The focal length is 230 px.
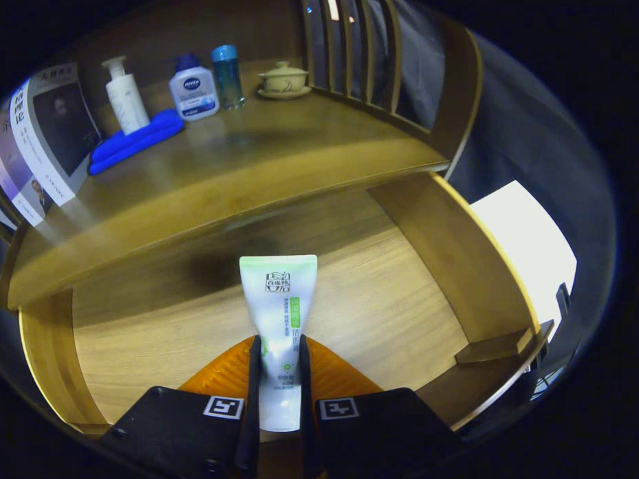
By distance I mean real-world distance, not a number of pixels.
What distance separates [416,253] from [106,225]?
12.85 inches

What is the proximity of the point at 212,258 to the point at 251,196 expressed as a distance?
137mm

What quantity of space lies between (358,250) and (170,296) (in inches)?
8.78

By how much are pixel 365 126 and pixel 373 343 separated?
26.5cm

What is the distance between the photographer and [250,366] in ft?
0.298

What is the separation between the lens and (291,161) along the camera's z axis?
0.547 ft

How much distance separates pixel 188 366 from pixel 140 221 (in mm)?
165

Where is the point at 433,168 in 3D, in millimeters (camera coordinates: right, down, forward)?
(112, -78, 188)

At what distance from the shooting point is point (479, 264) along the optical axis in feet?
0.599

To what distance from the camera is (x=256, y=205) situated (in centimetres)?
13.3

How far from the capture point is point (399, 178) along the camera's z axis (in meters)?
0.175

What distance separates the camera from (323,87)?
31.6cm

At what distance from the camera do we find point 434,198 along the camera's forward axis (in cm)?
21.3

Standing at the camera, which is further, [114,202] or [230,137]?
[230,137]

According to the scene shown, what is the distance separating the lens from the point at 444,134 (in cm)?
17.9

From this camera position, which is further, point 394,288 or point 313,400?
point 394,288

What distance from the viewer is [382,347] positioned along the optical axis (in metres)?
0.191

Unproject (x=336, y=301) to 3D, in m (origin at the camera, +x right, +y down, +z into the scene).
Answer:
(0.019, 0.071, 0.218)

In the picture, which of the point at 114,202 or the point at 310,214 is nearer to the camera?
the point at 114,202

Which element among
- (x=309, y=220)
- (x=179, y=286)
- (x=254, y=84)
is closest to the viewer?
(x=179, y=286)

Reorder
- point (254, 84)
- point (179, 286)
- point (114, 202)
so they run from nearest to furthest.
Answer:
point (114, 202), point (179, 286), point (254, 84)

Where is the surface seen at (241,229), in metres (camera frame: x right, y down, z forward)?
(-0.095, -0.014, 0.263)

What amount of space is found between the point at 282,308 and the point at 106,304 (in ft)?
0.824
